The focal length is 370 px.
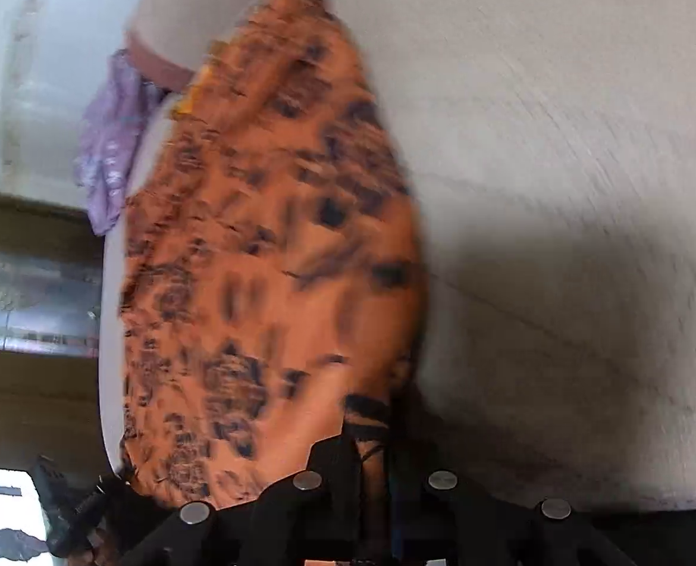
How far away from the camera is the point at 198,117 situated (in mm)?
323

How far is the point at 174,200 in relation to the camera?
0.32 metres

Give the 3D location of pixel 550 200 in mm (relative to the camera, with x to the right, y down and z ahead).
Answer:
(69, -29, 111)

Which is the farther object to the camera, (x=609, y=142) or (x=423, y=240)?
(x=423, y=240)

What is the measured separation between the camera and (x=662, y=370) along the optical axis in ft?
0.25

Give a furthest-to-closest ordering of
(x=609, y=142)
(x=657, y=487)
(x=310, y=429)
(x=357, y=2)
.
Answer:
1. (x=357, y=2)
2. (x=310, y=429)
3. (x=609, y=142)
4. (x=657, y=487)

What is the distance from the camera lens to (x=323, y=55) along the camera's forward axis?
0.650ft

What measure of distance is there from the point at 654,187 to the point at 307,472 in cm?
13.2

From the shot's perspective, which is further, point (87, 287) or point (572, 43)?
point (87, 287)

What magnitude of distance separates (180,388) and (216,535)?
18.9 centimetres

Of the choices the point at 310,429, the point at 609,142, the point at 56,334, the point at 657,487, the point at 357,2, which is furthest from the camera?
the point at 56,334

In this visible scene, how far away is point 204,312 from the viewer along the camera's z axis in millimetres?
216

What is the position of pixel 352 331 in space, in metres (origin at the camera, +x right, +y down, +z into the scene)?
(0.002, 0.017, 0.128)

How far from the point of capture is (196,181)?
0.28 metres

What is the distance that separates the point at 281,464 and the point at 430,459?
7.9 centimetres

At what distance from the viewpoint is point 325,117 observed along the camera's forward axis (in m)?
0.18

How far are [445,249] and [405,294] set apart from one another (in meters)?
0.03

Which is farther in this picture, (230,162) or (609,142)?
(230,162)

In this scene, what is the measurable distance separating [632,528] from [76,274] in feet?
4.81

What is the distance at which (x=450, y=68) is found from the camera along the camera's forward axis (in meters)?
0.15

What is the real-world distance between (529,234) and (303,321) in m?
0.09

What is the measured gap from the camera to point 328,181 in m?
0.16

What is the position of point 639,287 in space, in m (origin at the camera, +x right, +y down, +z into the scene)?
(0.087, 0.000, 0.085)
